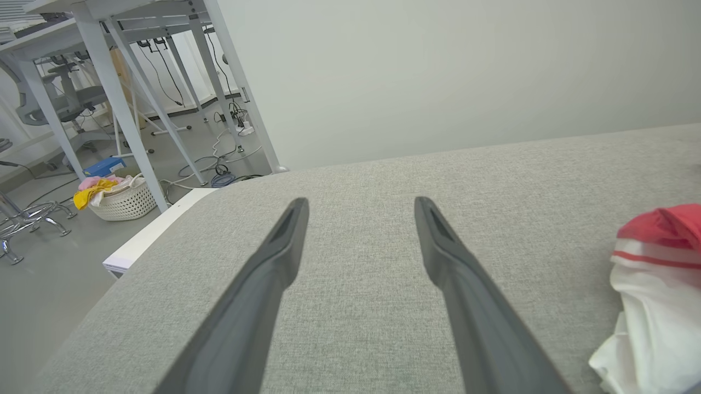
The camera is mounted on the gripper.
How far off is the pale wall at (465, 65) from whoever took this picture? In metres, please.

Roughly 0.520 metres

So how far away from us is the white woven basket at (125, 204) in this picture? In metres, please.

Roughly 1.081 metres

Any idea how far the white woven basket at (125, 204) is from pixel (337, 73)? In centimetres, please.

Roughly 108.9 centimetres

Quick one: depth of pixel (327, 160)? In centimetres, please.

Roughly 68.9 centimetres

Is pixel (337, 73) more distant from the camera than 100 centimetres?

No

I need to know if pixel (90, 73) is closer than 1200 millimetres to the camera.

No

